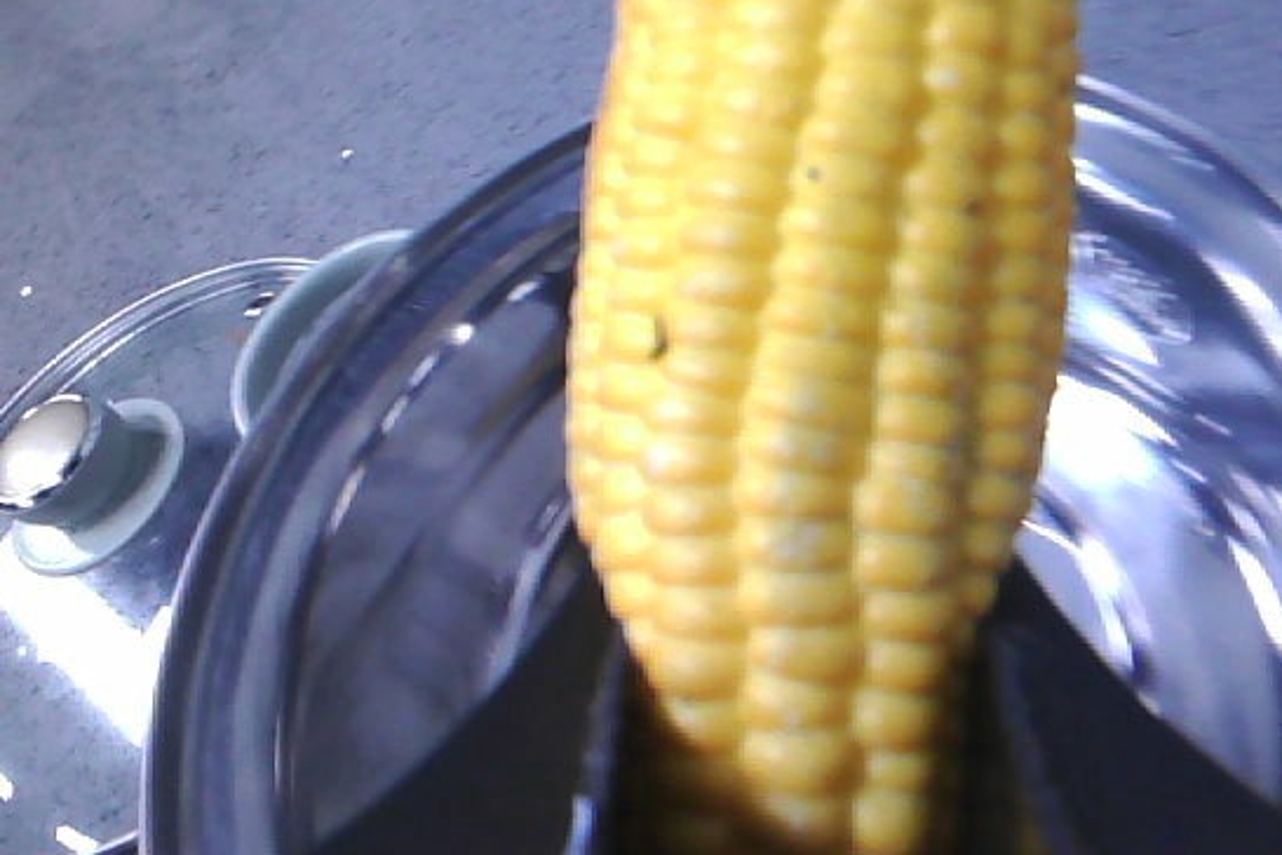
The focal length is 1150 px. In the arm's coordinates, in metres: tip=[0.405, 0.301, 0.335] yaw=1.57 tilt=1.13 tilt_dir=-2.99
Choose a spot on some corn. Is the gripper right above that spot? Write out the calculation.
Corn: at (815, 332)
Where the gripper would land: (767, 597)
Offset right in the image: about 0.017 m
Offset up in the image: about -0.004 m
Image right, in the arm's axes = (cos(yaw), sin(yaw)) = (cos(1.57), sin(1.57)) = (0.001, 1.000)
Image up, in the arm's axes = (-sin(yaw), cos(yaw)) = (-1.000, 0.001)
Move = offset right * image right + offset up * image up = 0.017 * (0.001, 1.000) + (-0.004) * (-1.000, 0.001) = (0.004, 0.017) m
New position = tip + move = (0.405, 0.301) + (0.004, 0.017) = (0.409, 0.318) m
Length of the move = sqrt(0.004^2 + 0.017^2) = 0.017 m
Lined up (within 0.02 m)? 0.017 < 0.02, so yes
